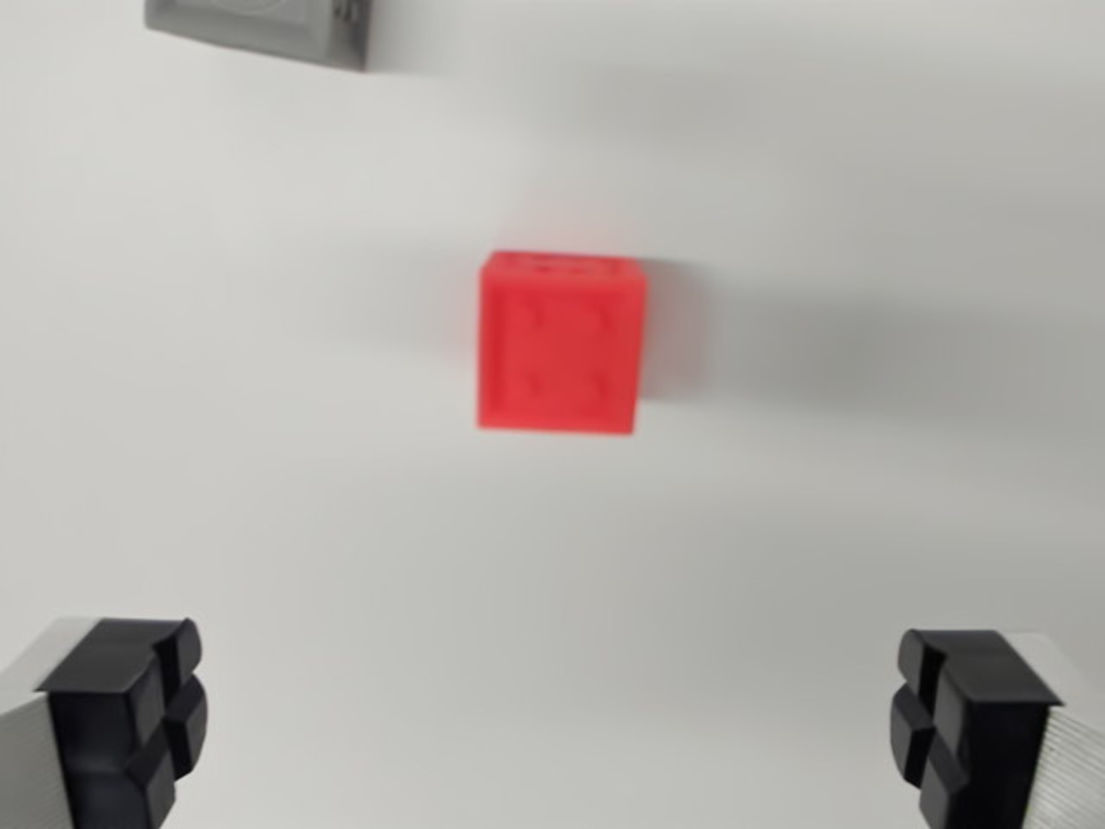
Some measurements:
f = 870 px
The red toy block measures 5.2 cm across.
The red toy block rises 5.2 cm from the table.
